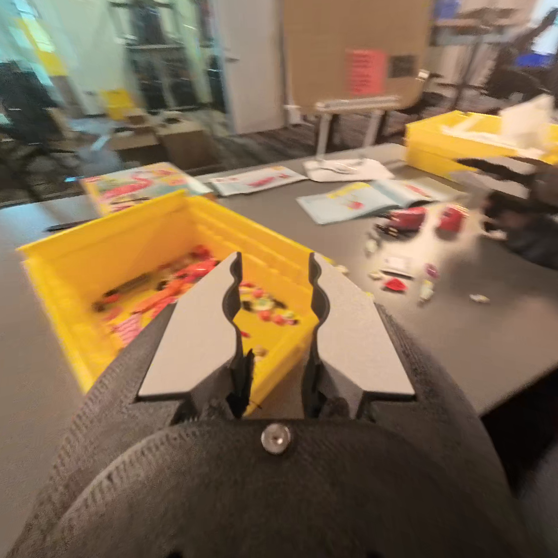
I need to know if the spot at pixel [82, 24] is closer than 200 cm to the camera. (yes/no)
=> No.
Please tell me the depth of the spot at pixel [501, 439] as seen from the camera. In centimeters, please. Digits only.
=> 27.8
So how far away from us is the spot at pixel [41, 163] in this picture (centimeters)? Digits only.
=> 302.8
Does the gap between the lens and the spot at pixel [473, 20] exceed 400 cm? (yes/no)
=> No.
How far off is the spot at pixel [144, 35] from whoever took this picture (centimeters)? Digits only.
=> 382.7
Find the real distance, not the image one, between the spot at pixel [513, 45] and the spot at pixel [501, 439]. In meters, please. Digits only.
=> 4.433
